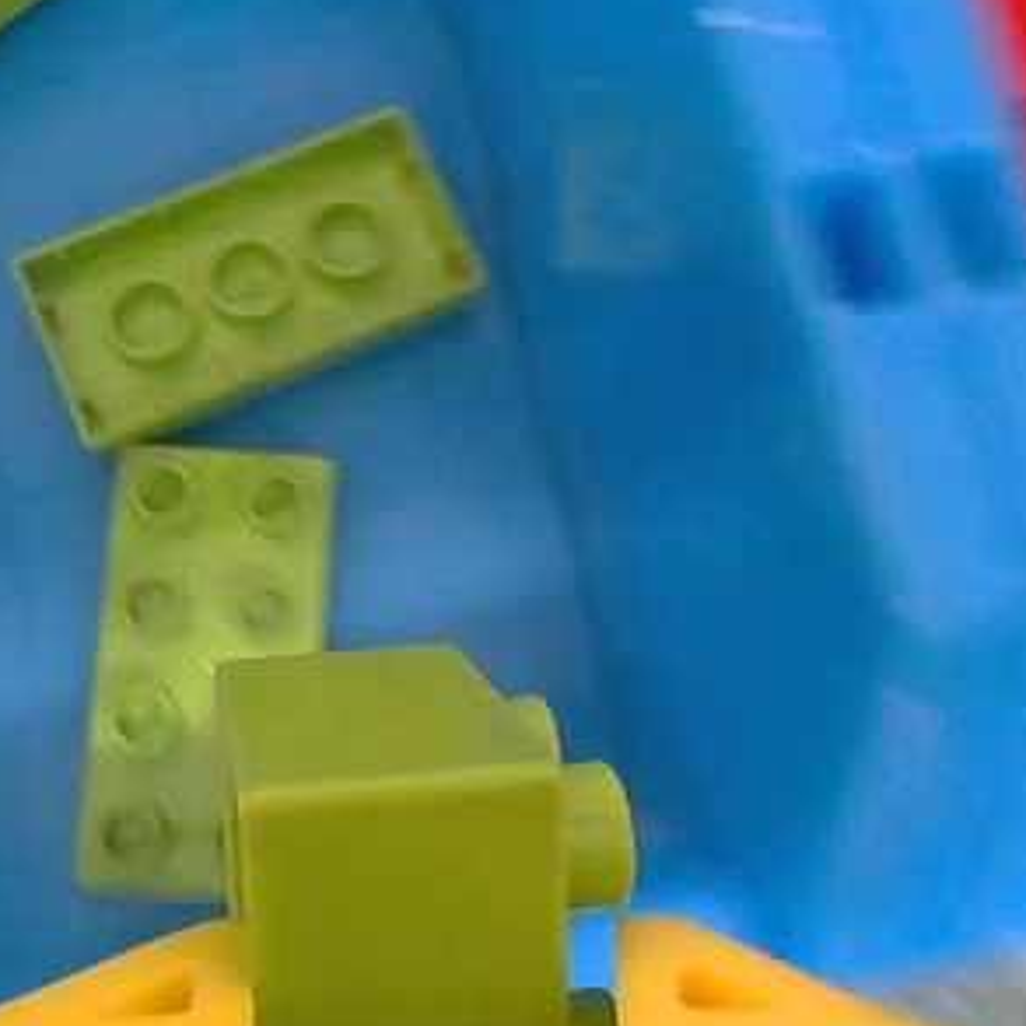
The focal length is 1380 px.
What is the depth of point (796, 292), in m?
0.108
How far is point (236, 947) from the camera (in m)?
0.086
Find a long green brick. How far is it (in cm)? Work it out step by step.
Position in the image: (218, 544)
Edge pixels: (181, 895), (232, 453)
Span in pixels = √((232 − 181)² + (895 − 453)²) = 445 px
Physical span ≈ 6.3 cm
Depth = focal length × physical span ÷ span in pixels = 1380 × 6.3 ÷ 445 = 19.5 cm
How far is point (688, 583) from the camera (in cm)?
15.3
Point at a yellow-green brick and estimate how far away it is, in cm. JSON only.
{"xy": [414, 835], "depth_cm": 7.9}
